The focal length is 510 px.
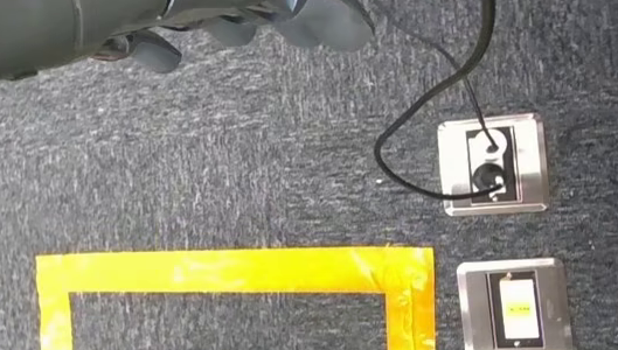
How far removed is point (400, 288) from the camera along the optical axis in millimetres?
612

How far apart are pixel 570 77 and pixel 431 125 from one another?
0.15 m

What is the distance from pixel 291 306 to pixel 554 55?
1.356ft

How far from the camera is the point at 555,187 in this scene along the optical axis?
0.59 metres

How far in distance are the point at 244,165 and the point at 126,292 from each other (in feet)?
0.79

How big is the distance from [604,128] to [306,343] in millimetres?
411

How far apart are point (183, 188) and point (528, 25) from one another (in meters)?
0.45

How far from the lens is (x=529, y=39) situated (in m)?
0.60

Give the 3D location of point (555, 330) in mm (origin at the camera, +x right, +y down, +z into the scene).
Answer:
(267, 172, 586)

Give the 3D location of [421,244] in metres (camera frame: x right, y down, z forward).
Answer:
(0.128, 0.082, 0.611)

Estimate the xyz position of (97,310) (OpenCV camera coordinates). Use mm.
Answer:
(-297, 191, 668)

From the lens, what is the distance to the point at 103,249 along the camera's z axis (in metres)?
0.67

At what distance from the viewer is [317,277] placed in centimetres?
62.6

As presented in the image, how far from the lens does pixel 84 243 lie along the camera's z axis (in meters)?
0.67

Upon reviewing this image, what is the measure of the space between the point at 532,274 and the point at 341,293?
211 millimetres

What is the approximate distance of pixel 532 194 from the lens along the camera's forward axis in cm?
59.0

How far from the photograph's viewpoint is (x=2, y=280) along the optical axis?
691mm

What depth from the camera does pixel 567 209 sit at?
58.8 cm
